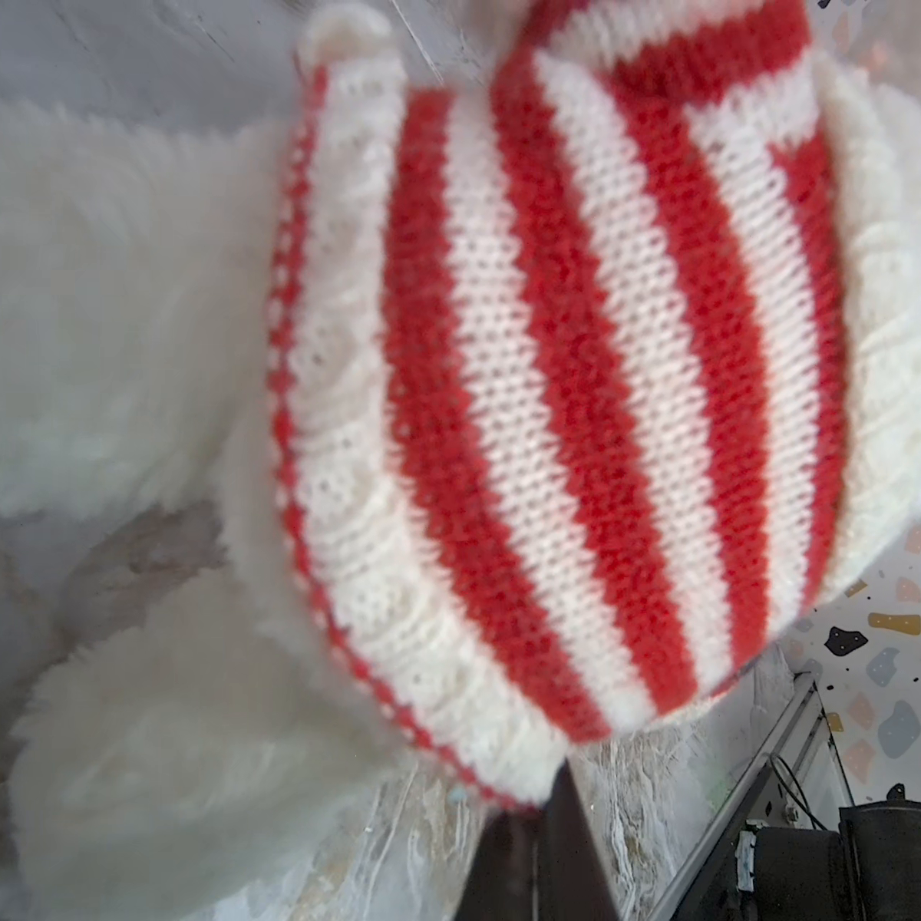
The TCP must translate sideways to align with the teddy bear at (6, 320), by 6 cm left.
